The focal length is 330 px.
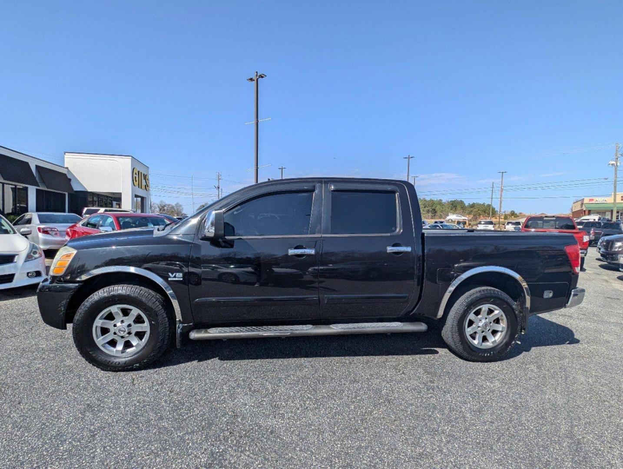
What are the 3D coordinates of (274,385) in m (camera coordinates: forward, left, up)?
(2.93, 0.33, -1.35)

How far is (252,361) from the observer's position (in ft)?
11.1

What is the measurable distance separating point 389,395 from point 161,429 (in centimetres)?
179

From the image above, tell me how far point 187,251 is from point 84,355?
1359 millimetres

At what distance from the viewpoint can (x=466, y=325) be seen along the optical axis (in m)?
3.48

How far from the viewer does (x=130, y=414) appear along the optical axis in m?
2.50

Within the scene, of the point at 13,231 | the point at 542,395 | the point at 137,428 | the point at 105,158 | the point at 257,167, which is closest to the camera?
the point at 137,428

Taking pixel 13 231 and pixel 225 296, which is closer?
pixel 225 296

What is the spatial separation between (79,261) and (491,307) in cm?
419

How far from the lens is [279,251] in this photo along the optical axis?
323cm

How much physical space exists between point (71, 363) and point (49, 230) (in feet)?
26.7

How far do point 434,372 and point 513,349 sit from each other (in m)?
1.30

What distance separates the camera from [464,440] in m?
2.27

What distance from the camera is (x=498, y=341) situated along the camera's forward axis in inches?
138

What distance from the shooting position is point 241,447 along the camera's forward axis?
2.18 m

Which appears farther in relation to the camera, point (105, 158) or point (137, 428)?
point (105, 158)

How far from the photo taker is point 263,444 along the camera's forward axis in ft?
7.27

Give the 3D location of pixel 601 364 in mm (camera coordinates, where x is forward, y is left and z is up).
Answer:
(3430, -3032, -1363)

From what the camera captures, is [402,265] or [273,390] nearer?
[273,390]

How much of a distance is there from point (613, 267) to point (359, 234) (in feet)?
42.6

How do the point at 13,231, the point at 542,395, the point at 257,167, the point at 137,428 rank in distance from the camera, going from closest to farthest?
the point at 137,428
the point at 542,395
the point at 13,231
the point at 257,167

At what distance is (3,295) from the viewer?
5.86 meters

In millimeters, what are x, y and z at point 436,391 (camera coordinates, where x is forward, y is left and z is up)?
(2877, -1094, -1379)
